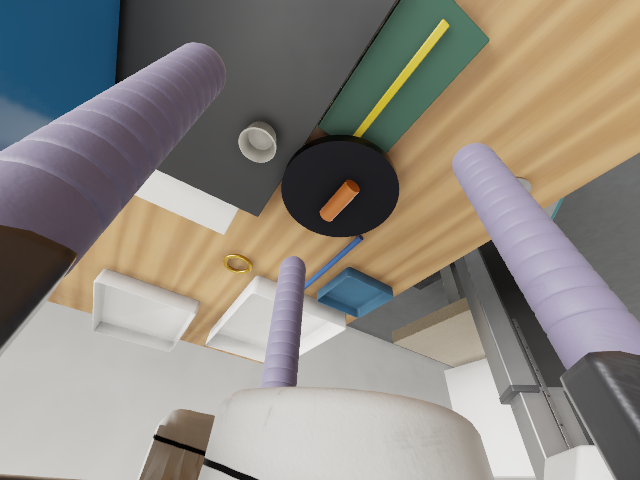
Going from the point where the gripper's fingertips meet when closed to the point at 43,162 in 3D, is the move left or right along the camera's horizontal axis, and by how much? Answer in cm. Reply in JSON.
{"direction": "left", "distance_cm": 4.3}

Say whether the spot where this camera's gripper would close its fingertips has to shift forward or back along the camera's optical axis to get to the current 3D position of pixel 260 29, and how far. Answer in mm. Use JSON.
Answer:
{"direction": "forward", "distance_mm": 148}

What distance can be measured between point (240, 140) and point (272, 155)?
43 millimetres

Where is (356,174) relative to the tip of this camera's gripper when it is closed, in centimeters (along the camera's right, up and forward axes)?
(4.8, 6.1, 24.6)

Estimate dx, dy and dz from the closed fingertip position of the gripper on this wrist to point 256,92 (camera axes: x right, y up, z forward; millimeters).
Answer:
(-80, 147, 194)

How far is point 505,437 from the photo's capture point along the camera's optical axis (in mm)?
1193

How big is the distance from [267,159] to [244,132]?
1.70 inches

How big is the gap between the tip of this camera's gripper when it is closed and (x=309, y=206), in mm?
296

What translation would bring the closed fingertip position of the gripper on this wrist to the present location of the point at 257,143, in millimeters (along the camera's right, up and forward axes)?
(-87, 99, 232)

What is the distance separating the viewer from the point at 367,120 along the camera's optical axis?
0.349 metres

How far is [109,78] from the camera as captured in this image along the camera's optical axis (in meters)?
0.302

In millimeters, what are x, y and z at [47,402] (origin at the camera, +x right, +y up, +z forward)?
(-1188, -708, 1194)

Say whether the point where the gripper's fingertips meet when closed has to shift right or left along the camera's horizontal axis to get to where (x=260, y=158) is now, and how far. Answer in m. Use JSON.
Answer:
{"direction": "left", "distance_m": 0.083}

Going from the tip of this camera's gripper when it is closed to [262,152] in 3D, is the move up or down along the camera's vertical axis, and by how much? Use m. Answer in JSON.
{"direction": "up", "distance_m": 0.088}

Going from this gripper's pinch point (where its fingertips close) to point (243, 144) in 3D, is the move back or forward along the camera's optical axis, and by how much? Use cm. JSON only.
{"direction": "forward", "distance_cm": 21.9}

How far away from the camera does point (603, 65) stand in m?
0.300

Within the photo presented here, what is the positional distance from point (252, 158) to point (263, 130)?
0.045 meters

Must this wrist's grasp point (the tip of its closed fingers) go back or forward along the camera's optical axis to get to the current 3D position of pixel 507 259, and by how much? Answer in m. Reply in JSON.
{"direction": "back", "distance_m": 0.054}

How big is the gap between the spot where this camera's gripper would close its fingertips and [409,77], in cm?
25.5

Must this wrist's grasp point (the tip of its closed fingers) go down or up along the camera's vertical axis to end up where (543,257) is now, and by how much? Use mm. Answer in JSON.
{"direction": "down", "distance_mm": 36}
